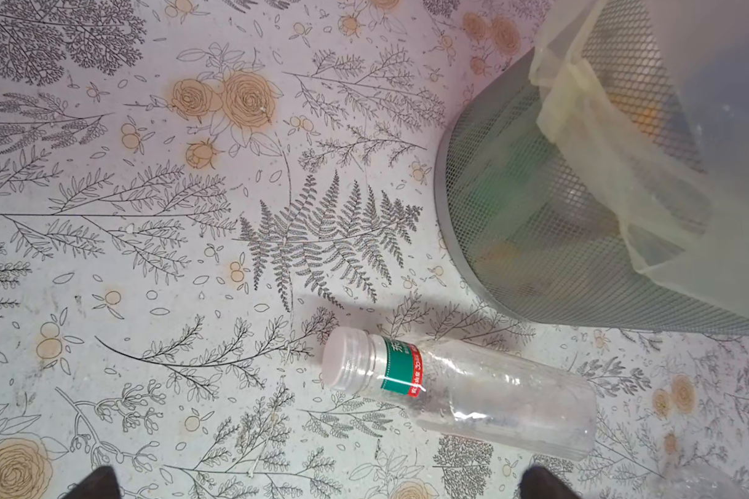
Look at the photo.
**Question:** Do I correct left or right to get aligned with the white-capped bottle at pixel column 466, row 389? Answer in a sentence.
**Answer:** In the photo, the white-capped bottle at pixel column 466, row 389 is found to the right of the gripper.

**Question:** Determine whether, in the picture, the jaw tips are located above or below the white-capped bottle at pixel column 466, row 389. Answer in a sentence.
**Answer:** In the picture, the jaw tips are below the white-capped bottle at pixel column 466, row 389.

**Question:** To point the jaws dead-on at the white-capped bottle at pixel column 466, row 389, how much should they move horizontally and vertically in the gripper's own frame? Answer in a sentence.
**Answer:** Aligning the claw with the white-capped bottle at pixel column 466, row 389 in the gripper's own frame takes 8.9 centimeters right and 10.7 centimeters down.

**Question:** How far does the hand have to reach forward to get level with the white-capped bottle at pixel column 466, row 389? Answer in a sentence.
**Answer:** Along the gripper's pointing direction, the white-capped bottle at pixel column 466, row 389 lies ahead of the fingertips by 13.6 centimeters.

